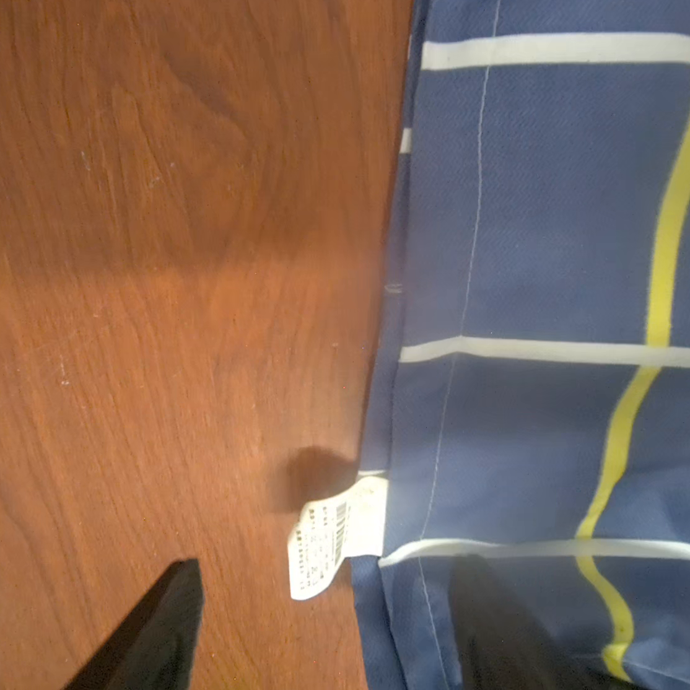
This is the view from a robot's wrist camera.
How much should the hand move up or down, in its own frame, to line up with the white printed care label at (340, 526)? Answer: Down: 0.091 m.
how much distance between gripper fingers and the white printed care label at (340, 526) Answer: 0.122 m.
